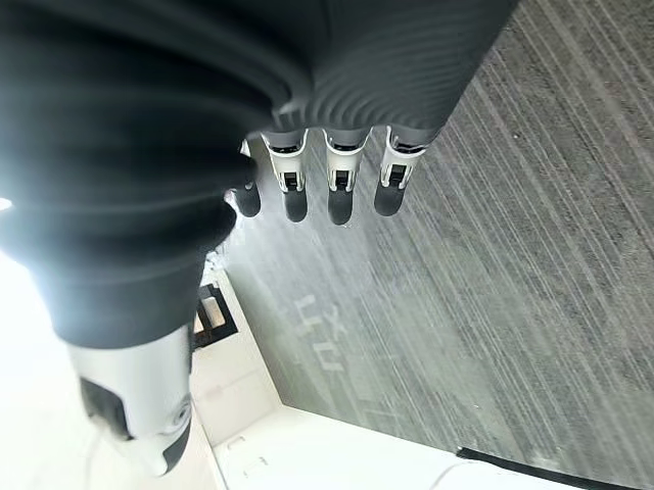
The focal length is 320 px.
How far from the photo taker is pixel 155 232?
5.2cm

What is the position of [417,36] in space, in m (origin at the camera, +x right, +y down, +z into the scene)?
(0.022, -0.047, 0.067)

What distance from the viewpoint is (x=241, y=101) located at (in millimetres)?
59

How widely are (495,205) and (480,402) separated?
574mm

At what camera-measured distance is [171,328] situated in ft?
0.205

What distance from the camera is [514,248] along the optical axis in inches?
27.64

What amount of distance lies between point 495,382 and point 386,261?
45.4 centimetres

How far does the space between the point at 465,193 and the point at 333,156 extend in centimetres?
70.9

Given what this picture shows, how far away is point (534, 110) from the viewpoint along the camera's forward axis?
0.591 metres

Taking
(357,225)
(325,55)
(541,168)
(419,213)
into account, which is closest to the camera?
(325,55)

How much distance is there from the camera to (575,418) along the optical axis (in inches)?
27.65

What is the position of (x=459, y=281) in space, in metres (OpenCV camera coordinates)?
(0.392, 0.052, 0.851)

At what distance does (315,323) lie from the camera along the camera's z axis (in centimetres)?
173.9

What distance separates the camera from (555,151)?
0.584 meters

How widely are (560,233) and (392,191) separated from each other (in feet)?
2.031

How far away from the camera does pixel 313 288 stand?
161.7 cm

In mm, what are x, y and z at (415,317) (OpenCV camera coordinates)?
(337, 184, 1041)

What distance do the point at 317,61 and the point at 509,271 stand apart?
803 millimetres

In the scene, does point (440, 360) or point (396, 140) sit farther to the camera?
point (440, 360)

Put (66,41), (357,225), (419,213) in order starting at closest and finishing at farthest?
(66,41) → (419,213) → (357,225)

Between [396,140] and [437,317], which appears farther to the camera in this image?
[437,317]

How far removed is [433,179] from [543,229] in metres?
0.274

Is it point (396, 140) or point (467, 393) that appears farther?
point (467, 393)
